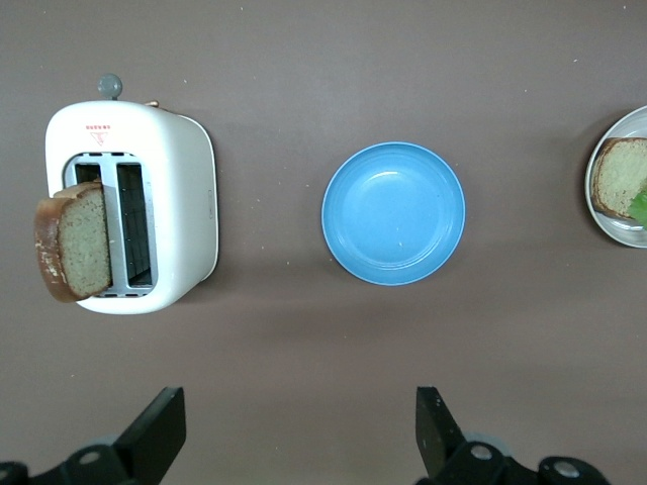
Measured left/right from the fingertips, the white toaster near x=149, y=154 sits 17 centimetres left.
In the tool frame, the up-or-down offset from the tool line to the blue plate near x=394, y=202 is 9 centimetres up.
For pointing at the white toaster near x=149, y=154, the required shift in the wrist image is up.
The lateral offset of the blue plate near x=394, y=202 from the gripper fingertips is 10 centimetres right.
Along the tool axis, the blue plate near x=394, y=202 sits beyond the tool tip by 40 centimetres.
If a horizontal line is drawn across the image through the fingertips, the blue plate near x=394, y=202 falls above it.
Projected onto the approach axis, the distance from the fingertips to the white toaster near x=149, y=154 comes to 23 centimetres.
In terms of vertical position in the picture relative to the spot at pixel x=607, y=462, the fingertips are further up.
